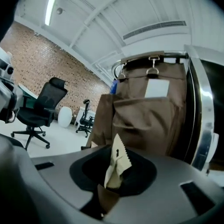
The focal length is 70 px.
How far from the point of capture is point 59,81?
998 millimetres

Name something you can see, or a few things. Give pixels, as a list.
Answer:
- small cream sachet (119, 158)

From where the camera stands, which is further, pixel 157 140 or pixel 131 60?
pixel 131 60

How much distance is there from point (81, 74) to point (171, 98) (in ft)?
9.962

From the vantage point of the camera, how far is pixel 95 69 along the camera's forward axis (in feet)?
8.610

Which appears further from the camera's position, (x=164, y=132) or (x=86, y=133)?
(x=86, y=133)

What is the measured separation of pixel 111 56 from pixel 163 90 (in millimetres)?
2469

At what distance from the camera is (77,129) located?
2.242m

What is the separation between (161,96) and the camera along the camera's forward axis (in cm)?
7.6

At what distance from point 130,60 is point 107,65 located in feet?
9.163

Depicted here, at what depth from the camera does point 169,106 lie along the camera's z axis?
69 mm

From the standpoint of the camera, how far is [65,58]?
5.830ft

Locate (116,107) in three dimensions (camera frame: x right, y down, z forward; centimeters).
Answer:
(0.8, -0.9, 12.4)

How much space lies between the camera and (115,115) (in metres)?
0.128

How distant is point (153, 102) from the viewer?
0.081m

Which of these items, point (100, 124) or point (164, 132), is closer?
point (164, 132)

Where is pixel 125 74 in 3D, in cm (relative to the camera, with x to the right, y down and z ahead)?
(4.7, -13.1, 21.2)

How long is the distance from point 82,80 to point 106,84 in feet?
4.223
